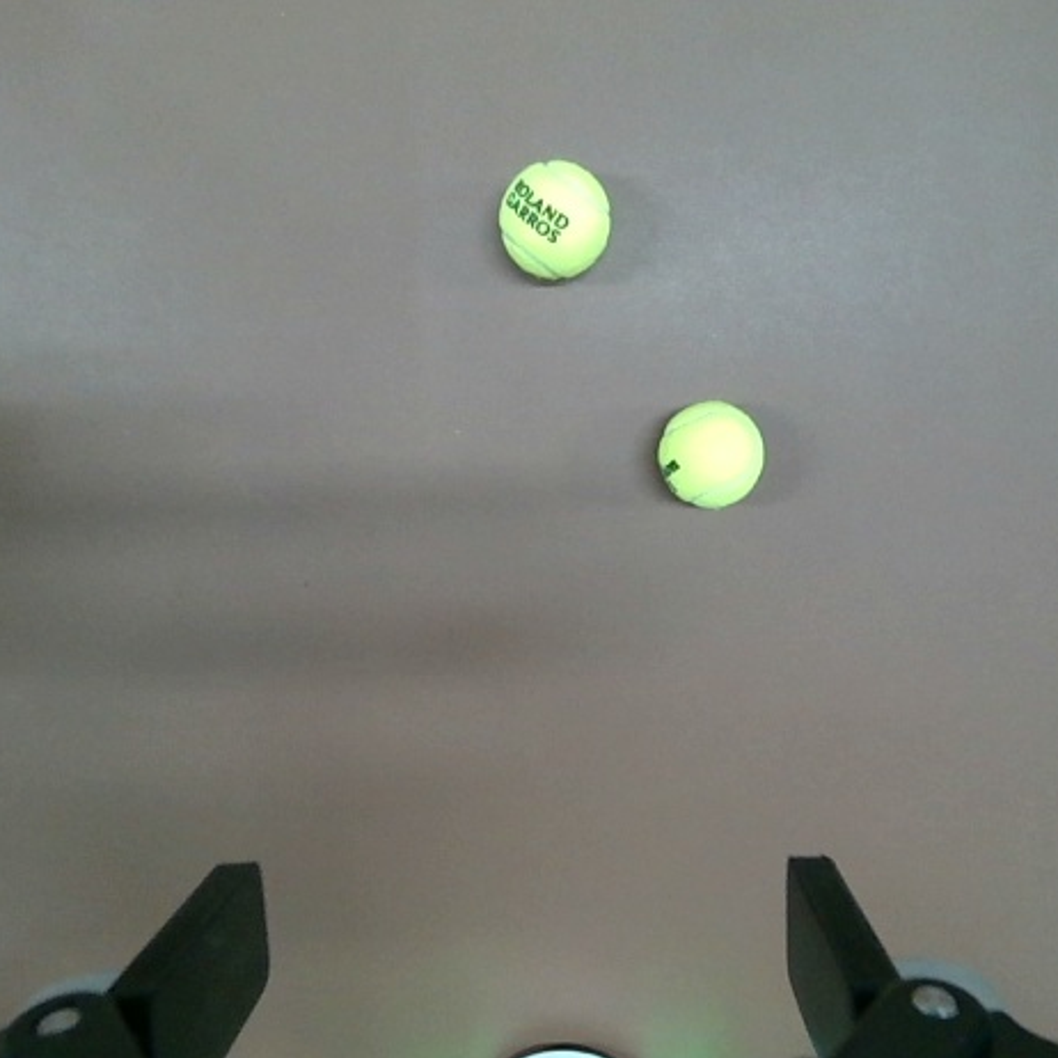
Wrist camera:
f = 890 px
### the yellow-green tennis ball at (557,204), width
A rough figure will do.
6 centimetres

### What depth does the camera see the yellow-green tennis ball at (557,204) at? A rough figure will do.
52 centimetres

